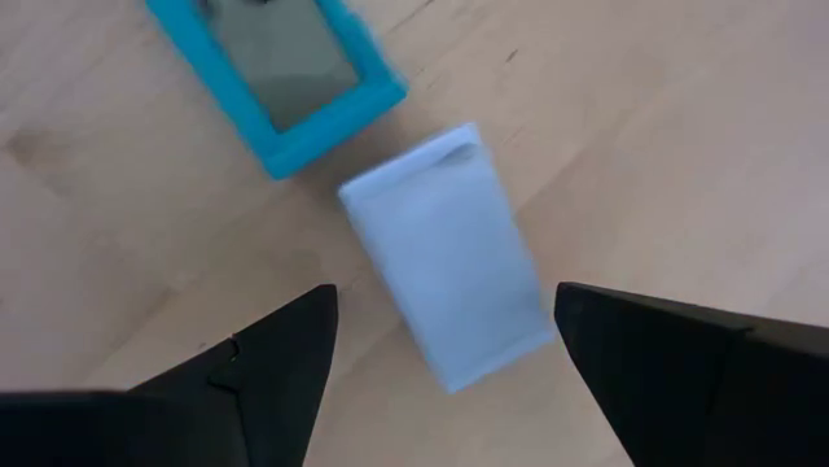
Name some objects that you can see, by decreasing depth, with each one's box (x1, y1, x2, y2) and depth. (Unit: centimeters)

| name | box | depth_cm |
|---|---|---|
| white rectangular box | [339, 123, 553, 392] | 9.9 |
| blue rectangular frame | [146, 0, 407, 179] | 9.1 |

